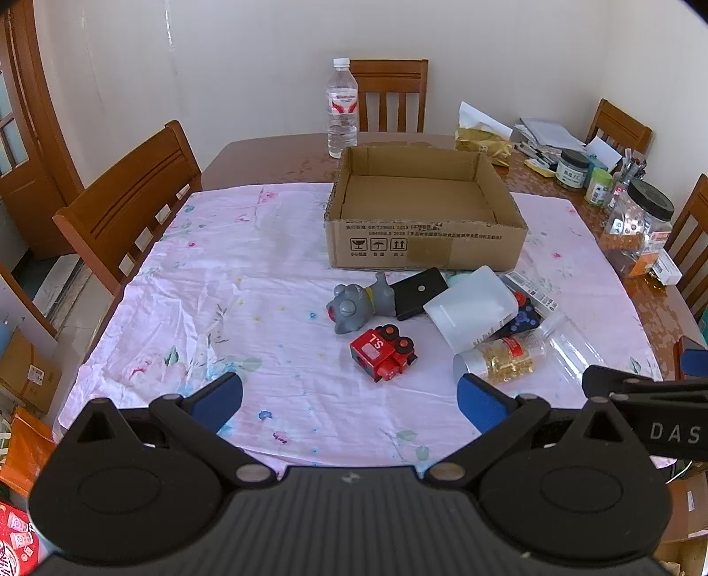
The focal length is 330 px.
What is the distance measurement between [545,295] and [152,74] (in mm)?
1736

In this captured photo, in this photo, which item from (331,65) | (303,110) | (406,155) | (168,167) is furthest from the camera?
(303,110)

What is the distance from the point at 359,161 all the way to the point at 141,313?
43.4 cm

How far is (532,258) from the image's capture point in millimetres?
431

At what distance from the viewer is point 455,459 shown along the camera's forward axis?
0.064 metres

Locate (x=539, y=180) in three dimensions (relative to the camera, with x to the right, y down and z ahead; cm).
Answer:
(41.8, -25.8, 60.9)

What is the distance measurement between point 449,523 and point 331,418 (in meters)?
0.263

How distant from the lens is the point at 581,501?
41 mm

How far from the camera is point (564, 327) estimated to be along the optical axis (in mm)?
347

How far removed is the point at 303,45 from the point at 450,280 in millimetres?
1270

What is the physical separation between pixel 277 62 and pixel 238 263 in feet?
3.872

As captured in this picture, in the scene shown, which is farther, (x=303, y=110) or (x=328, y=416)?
(x=303, y=110)

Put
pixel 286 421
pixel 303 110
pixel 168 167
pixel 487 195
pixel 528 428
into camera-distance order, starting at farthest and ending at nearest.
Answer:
1. pixel 303 110
2. pixel 168 167
3. pixel 487 195
4. pixel 286 421
5. pixel 528 428

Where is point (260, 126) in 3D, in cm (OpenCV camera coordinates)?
(-41.7, -79.4, 134.3)

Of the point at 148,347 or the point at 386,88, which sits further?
the point at 386,88

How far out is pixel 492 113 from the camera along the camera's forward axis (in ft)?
4.118

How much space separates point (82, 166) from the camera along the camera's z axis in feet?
4.537

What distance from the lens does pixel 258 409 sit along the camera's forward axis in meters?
0.300

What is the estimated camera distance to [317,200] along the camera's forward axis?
1.781 ft

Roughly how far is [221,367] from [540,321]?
14.29 inches

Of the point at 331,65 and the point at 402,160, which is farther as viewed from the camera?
the point at 331,65

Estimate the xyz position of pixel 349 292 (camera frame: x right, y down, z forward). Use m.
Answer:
(-0.001, -0.005, 0.347)

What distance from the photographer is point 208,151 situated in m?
1.421
